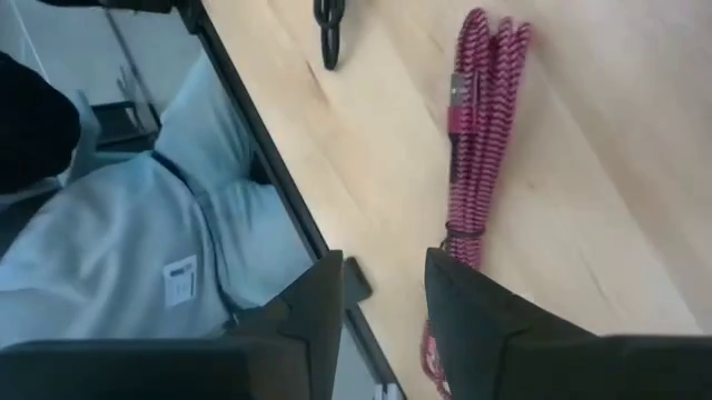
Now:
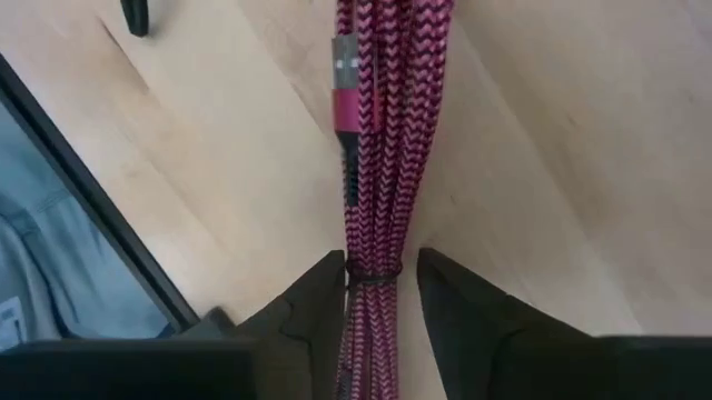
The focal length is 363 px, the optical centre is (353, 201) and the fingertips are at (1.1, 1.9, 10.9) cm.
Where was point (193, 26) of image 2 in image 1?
[364, 63]
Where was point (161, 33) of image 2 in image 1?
[344, 67]
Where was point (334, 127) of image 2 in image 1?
[448, 128]
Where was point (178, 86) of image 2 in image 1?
[348, 101]
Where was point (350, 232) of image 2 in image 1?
[451, 202]
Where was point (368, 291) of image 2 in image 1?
[459, 242]
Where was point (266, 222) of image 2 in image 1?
[395, 196]
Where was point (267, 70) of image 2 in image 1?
[408, 91]
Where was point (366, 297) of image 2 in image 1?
[457, 246]
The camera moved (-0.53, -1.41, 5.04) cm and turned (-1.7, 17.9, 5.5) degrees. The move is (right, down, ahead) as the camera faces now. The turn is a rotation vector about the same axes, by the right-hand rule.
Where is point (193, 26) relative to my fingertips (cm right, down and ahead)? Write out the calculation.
Same point in image 1: (364, 63)
Lens distortion: small, but the point shifts too little to triangulate reliably
Depth by eye ≈ 10.2 cm
Right of the camera = (x − centre x) × depth ÷ focal length = (193 − 353) × 10.2 ÷ 363 = -4.5 cm
Down from the camera = (y − centre y) × depth ÷ focal length = (26 − 201) × 10.2 ÷ 363 = -4.9 cm
Offset = (right, down, depth) − fingertips = (-4.5, -4.9, 10.2) − (1.1, 1.9, 10.9) = (-5.6, -6.8, -0.7) cm
Between the fingers? no
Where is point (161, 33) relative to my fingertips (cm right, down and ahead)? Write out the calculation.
Same point in image 1: (344, 67)
Lens distortion: small
Corrected for the turn = (344, 67) rotated by (1.7, -17.9, -5.5) degrees = (210, 53)
Shift in x = 210 − 161 = 49 px
Pixels from centre = 210 − 353 = -143 px
Depth = (focal length × move right − pixels from centre × move ahead) ÷ shift = (363 × (-0.53) − (-143) × 5.04) ÷ 49 = (-192.39 − (-720.72)) ÷ 49 = 528.33 ÷ 49 = 10.8 cm
Right of the camera = (x − centre x) × depth ÷ focal length = (161 − 353) × 10.8 ÷ 363 = -5.7 cm
Down from the camera = (y − centre y) × depth ÷ focal length = (33 − 201) × 10.8 ÷ 363 = -5.0 cm
Offset = (right, down, depth) − fingertips = (-5.7, -5.0, 10.8) − (1.1, 1.9, 10.9) = (-6.8, -6.9, -0.1) cm
Between the fingers? no
